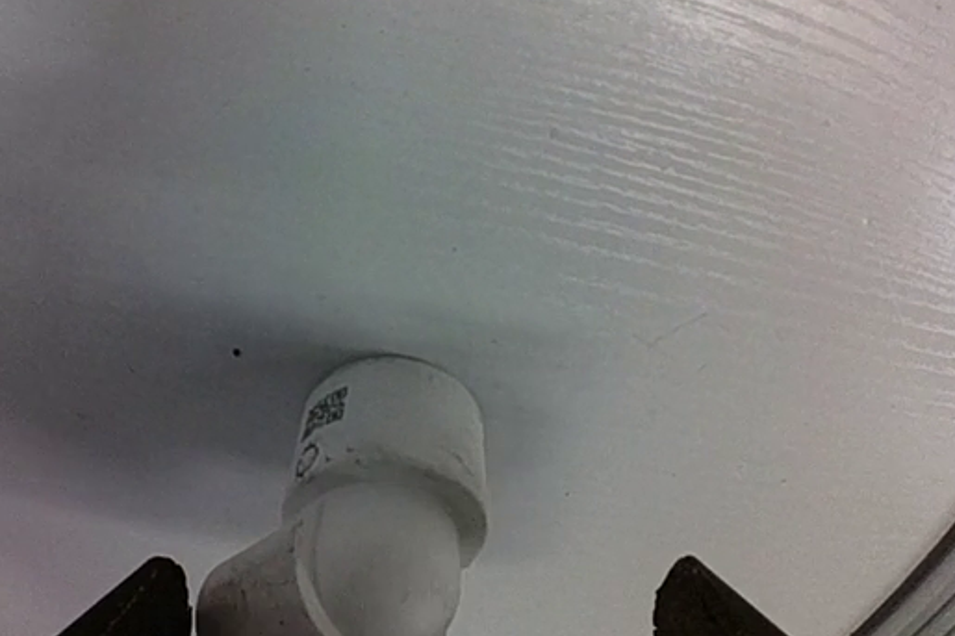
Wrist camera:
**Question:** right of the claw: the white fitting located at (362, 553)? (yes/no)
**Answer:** No

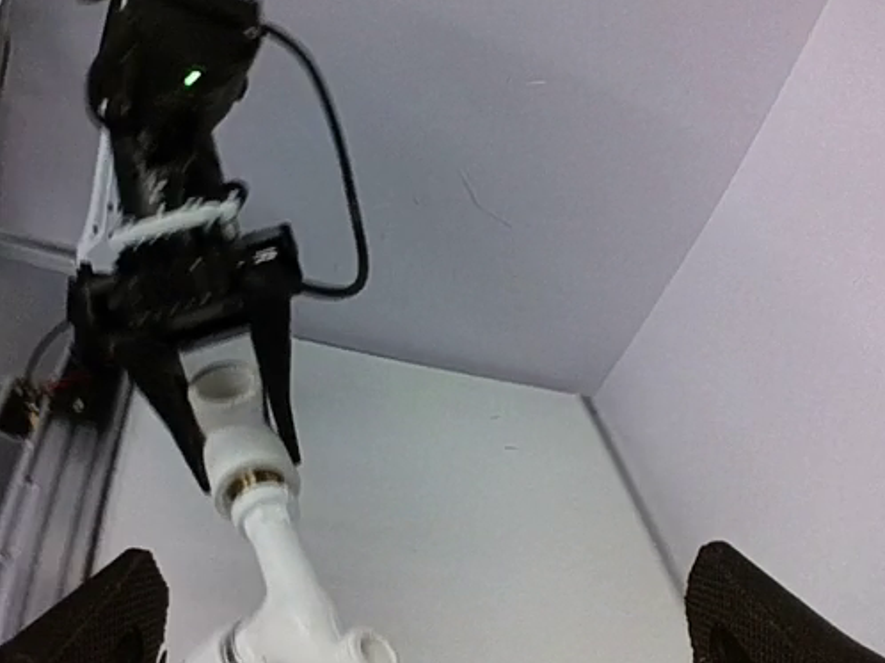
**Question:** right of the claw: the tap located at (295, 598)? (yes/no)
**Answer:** No

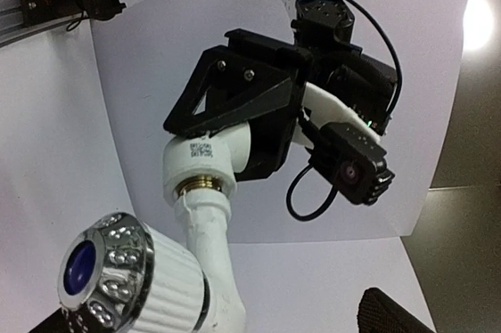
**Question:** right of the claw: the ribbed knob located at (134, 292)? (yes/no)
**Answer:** No

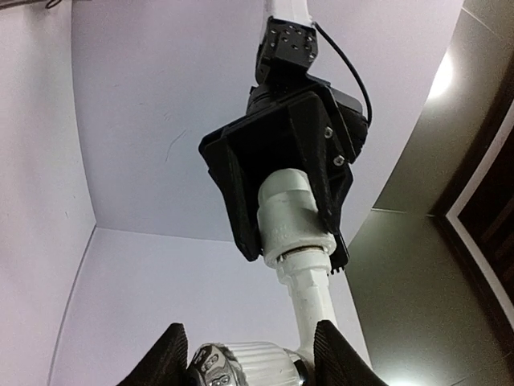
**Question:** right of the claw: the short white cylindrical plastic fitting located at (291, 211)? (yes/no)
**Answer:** Yes

